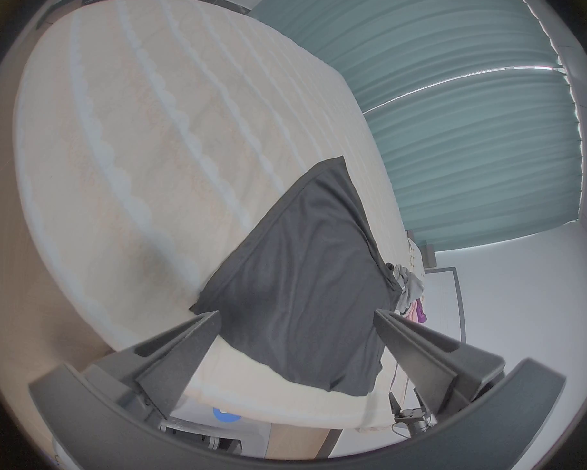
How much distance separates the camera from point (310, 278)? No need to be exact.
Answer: 22 cm
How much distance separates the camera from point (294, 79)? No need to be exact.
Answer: 31 cm
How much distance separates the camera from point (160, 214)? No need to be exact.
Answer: 11 cm
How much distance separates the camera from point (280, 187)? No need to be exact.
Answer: 21 cm
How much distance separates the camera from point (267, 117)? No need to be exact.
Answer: 22 cm
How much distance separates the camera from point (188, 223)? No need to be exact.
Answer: 13 cm
